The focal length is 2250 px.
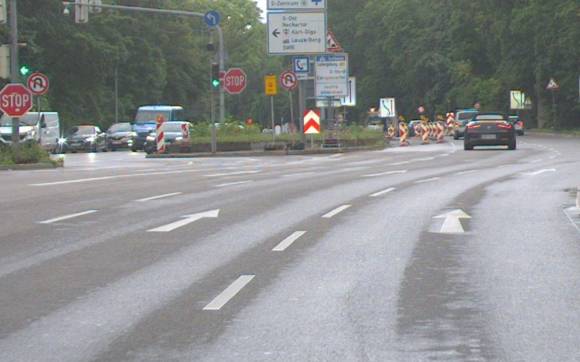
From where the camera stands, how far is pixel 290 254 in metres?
21.1

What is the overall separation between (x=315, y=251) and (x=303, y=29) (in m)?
57.9

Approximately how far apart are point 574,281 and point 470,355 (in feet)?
16.7

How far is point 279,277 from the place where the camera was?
18.5m

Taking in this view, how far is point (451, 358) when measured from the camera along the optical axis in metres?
12.7

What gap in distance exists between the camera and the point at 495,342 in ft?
44.5

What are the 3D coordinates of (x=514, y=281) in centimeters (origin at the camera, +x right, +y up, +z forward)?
(180, -80, 1797)

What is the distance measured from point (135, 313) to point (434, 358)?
10.2 feet

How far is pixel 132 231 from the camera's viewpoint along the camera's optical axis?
24140 mm

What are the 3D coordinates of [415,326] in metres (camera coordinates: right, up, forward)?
(0.81, -0.94, 14.54)

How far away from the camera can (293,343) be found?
13443 mm

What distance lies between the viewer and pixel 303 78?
7237 centimetres

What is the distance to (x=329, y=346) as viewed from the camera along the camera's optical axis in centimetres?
1327

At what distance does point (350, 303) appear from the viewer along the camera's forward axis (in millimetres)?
16113

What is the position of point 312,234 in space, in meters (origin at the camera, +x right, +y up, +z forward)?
(0.24, -0.56, 23.88)
